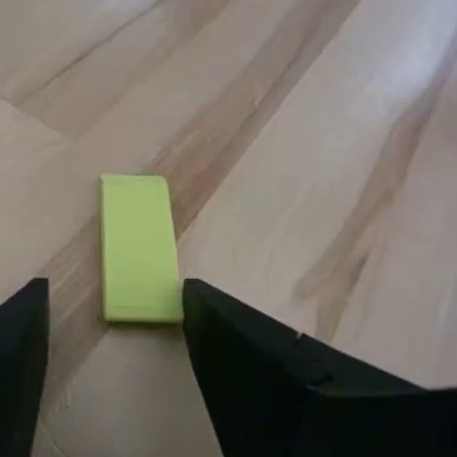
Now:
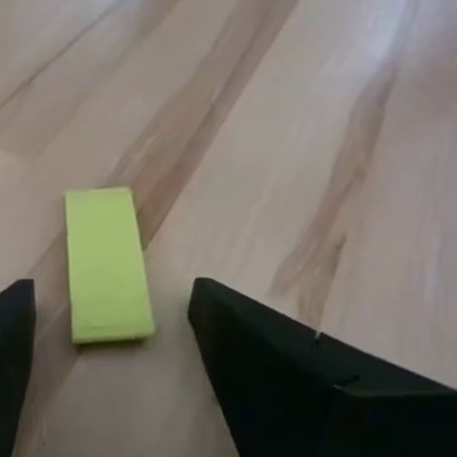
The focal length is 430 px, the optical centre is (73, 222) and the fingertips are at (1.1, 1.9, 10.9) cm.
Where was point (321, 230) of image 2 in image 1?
[345, 246]
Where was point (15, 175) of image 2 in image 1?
[56, 152]
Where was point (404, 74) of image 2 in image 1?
[443, 104]
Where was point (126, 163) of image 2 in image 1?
[166, 153]
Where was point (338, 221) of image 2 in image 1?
[363, 239]
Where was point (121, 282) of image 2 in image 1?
[152, 267]
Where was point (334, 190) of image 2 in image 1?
[362, 210]
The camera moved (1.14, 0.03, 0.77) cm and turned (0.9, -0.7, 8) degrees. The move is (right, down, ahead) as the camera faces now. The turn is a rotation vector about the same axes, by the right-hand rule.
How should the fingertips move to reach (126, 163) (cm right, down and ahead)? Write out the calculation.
Match in image 1: (166, 153)
Lens distortion: small
Corrected for the turn = (166, 153) rotated by (-0.9, 0.7, -8) degrees = (161, 147)
Parallax in x = 161 - 126 = 35 px
Pixels from centre = 161 - 73 = 88 px
Depth = (focal length · move right - pixels from centre · move ahead) / parallax = (430 · 1.14 - 88 · 0.77) / 35 = (490.2 - 67.76) / 35 = 422.44 / 35 = 12.1 cm
Right of the camera = (x - centre x) · depth / focal length = (126 - 73) · 12.1 / 430 = 1.5 cm
Down from the camera = (y - centre y) · depth / focal length = (163 - 222) · 12.1 / 430 = -1.7 cm
From the fingertips = (right, down, depth) - fingertips = (1.5, -1.7, 12.1) - (1.1, 1.9, 10.9) = (0.4, -3.6, 1.2) cm
Is that point where the fingertips would close? no
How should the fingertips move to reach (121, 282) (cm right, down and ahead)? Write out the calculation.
Match in image 1: (152, 267)
Lens distortion: small
Corrected for the turn = (152, 267) rotated by (-0.9, 0.7, -8) degrees = (164, 262)
Parallax in x = 164 - 121 = 43 px
Pixels from centre = 164 - 73 = 91 px
Depth = (focal length · move right - pixels from centre · move ahead) / parallax = (430 · 1.14 - 91 · 0.77) / 43 = (490.2 - 70.07) / 43 = 420.13 / 43 = 9.8 cm
Right of the camera = (x - centre x) · depth / focal length = (121 - 73) · 9.8 / 430 = 1.1 cm
Down from the camera = (y - centre y) · depth / focal length = (282 - 222) · 9.8 / 430 = 1.4 cm
From the fingertips = (right, down, depth) - fingertips = (1.1, 1.4, 9.8) - (1.1, 1.9, 10.9) = (0.0, -0.5, -1.1) cm
Is that point where the fingertips would close? yes
